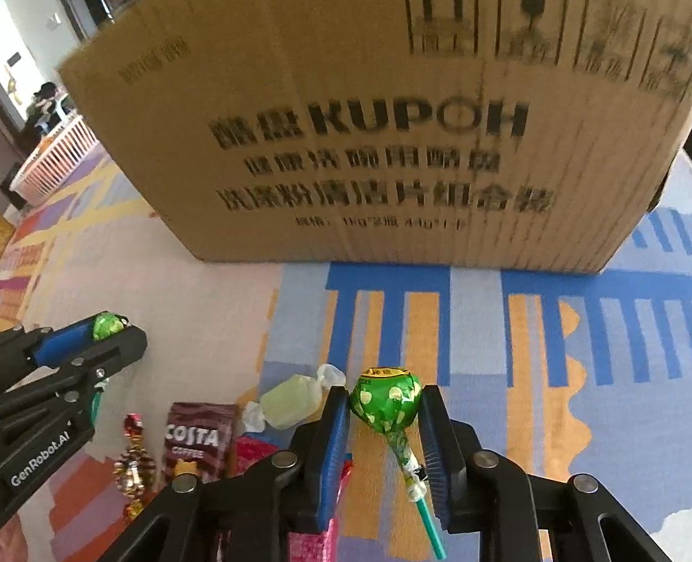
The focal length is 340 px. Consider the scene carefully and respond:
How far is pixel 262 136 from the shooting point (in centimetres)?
10.7

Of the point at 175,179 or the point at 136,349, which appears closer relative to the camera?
the point at 175,179

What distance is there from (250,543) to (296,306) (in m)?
0.128

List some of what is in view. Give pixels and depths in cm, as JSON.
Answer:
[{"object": "red snack packet", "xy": [319, 558], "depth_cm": 9.3}, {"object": "brown Costa coffee sachet", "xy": [195, 443], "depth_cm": 13.5}, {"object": "pale green wrapped candy", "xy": [291, 402], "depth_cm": 13.5}, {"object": "large cardboard box", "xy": [395, 114], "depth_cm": 9.1}, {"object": "gold-red wrapped sweet", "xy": [132, 468], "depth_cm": 12.6}]

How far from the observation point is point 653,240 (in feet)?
0.461

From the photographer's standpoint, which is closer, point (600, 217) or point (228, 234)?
point (600, 217)

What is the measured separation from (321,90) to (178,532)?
11.7 cm

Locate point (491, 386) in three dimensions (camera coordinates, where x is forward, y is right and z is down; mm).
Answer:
(128, 61, 44)

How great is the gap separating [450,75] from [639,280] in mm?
153

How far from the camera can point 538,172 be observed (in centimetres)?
9.5

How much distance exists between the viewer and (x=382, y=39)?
0.070 meters

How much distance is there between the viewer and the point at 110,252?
0.248 metres

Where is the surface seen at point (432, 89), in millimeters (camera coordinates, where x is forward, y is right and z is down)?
(80, 22, -53)

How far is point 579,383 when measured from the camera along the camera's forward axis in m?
0.117

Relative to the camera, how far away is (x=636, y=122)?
6.3 cm

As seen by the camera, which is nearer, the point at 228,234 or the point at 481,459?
the point at 481,459

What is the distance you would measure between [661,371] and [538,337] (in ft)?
0.239

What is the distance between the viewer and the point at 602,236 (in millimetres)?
111
